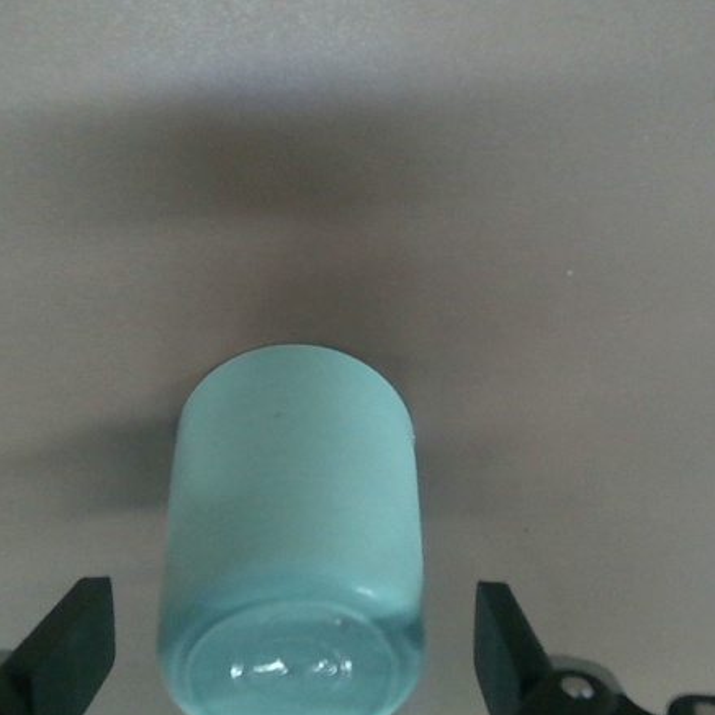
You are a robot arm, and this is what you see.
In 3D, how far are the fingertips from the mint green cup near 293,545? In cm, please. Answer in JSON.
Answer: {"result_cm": 4.6}
